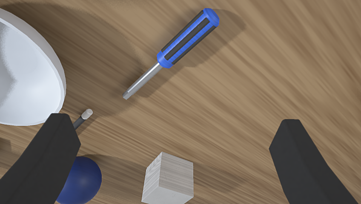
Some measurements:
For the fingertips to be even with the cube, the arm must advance 9.0 centimeters.
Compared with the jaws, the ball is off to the left.
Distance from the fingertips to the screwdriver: 11.4 centimeters.
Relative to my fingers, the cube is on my left.
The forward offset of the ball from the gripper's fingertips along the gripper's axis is 8.5 centimeters.
